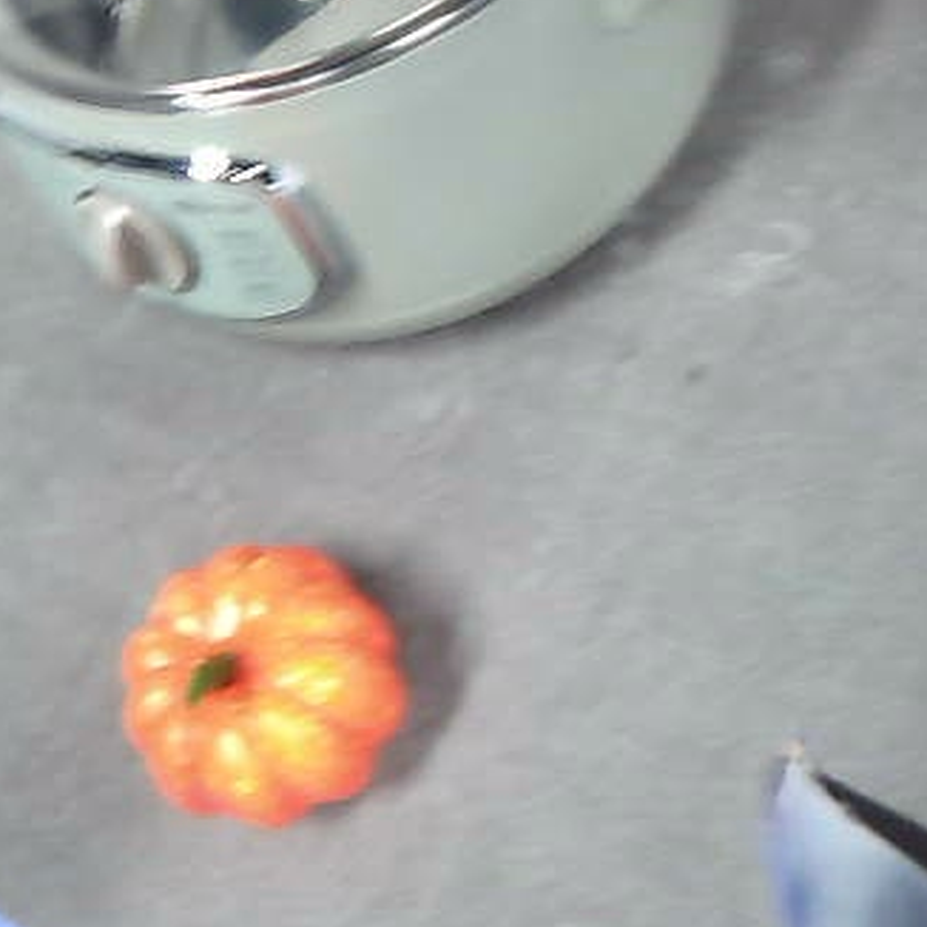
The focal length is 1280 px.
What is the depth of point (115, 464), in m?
0.47
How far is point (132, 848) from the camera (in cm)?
40.4
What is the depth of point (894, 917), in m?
0.11
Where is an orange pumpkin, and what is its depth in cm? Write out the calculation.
Location: (263, 672)
Edges: (126, 685), (405, 685)
Apparent span = 405 - 126 = 279 px
Physical span ~ 8.1 cm
Depth = focal length * physical span / apparent span = 1280 * 8.1 / 279 = 37.2 cm
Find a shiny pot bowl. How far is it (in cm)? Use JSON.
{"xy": [334, 103], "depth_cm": 32.6}
